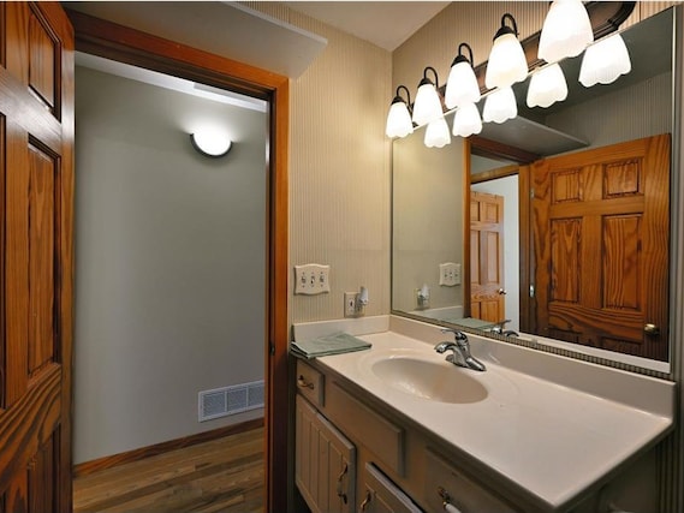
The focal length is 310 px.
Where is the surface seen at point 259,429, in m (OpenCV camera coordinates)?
(-0.57, 1.20, 2.17)

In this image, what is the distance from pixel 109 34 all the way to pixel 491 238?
1.51 meters

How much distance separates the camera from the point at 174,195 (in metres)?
1.97

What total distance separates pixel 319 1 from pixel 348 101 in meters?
0.39

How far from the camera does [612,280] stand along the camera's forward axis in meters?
0.87

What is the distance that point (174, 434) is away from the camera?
1.95m

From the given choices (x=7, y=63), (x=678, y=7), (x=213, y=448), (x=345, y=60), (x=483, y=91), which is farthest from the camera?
(x=213, y=448)

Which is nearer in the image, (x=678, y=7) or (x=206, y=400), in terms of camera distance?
(x=678, y=7)

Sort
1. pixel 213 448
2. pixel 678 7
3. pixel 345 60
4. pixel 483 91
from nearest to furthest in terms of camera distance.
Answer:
pixel 678 7 → pixel 483 91 → pixel 345 60 → pixel 213 448

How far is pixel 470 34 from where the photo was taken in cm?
121

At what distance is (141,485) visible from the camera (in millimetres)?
1659

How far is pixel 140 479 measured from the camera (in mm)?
1700

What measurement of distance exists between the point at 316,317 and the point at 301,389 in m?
0.30

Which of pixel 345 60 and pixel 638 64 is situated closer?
pixel 638 64

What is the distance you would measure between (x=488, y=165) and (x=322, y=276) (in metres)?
0.83

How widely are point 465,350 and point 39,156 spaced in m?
1.31

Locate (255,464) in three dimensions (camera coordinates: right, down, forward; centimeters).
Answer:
(-50, 122, 183)

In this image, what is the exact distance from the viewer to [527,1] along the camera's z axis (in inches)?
40.0

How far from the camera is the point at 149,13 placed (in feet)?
3.18

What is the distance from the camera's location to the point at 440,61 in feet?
4.40

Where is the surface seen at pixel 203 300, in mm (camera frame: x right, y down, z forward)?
(-901, 290, 2051)

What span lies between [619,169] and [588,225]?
6.5 inches

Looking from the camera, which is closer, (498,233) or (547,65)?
(547,65)
